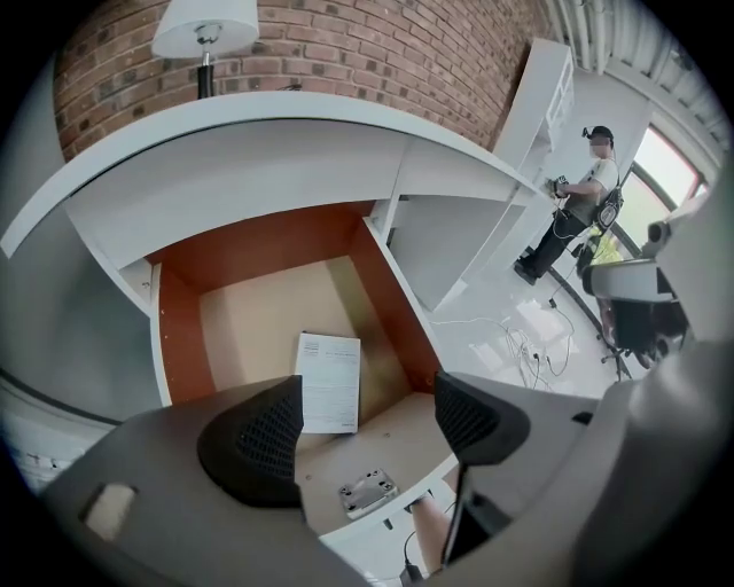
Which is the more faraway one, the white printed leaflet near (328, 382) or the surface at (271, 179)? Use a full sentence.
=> Of the white printed leaflet near (328, 382) and the surface at (271, 179), the one farther from the camera is the white printed leaflet near (328, 382).
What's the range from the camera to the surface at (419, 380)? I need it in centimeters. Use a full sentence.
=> Looking through the camera, the surface at (419, 380) is about 23.7 cm away.
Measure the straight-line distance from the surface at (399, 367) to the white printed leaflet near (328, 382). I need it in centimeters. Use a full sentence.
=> The distance of the surface at (399, 367) from the white printed leaflet near (328, 382) is about 11.9 cm.
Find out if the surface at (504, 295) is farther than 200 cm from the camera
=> No
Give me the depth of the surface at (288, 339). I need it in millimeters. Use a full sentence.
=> The distance between the lens and the surface at (288, 339) is 235 mm.
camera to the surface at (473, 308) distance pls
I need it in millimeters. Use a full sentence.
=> The surface at (473, 308) has a depth from the camera of 1015 mm.
